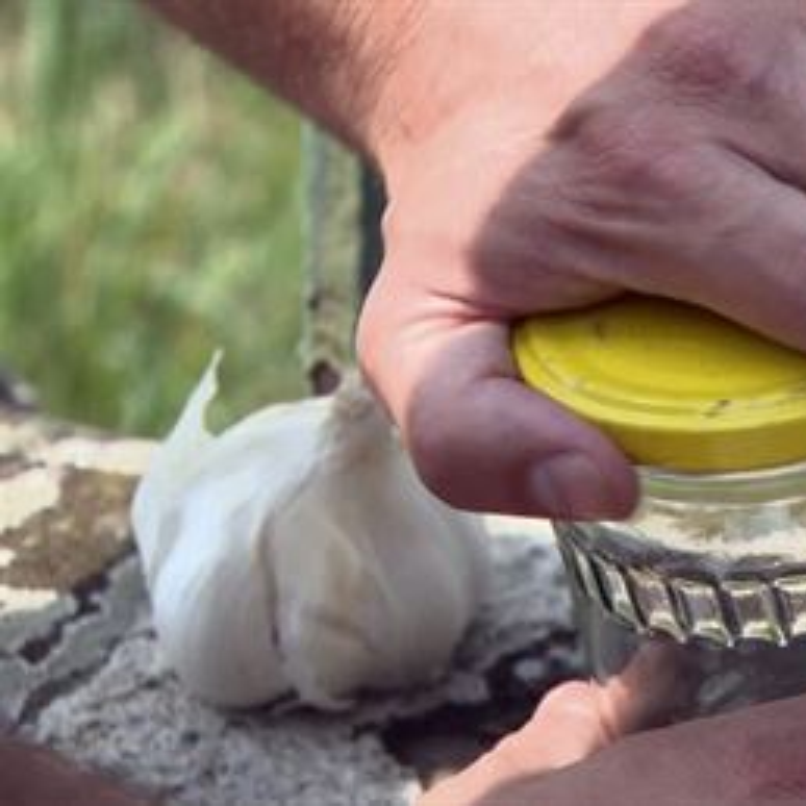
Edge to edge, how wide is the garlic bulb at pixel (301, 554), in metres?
~0.064 m
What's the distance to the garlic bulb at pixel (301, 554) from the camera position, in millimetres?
~850 mm
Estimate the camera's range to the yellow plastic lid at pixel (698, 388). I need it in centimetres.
~71.3 cm
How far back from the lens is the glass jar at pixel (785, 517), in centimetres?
~74.0 cm
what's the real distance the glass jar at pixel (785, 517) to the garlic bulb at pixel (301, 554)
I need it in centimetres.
~14.2 cm
